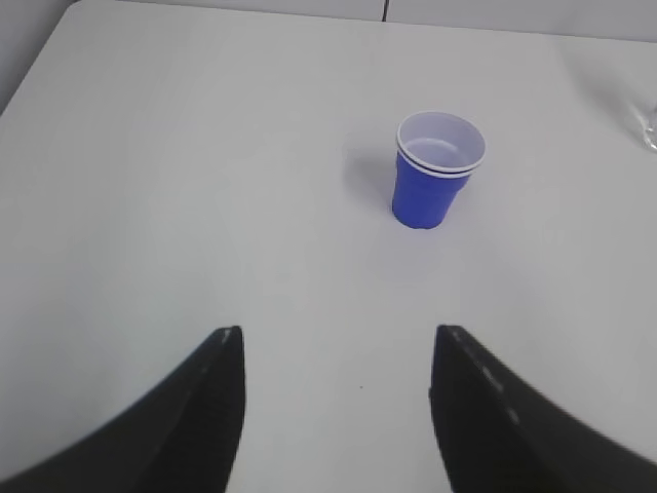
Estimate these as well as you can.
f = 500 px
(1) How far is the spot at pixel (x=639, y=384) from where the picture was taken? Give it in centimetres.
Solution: 37.9 centimetres
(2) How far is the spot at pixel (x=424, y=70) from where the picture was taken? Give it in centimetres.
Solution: 61.7 centimetres
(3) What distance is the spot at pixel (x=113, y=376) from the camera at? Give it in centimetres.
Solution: 35.8 centimetres
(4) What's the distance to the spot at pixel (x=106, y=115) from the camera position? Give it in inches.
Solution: 20.8 inches
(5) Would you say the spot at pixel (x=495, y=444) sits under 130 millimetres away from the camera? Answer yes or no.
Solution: yes
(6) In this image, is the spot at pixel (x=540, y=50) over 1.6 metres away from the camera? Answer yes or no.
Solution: no
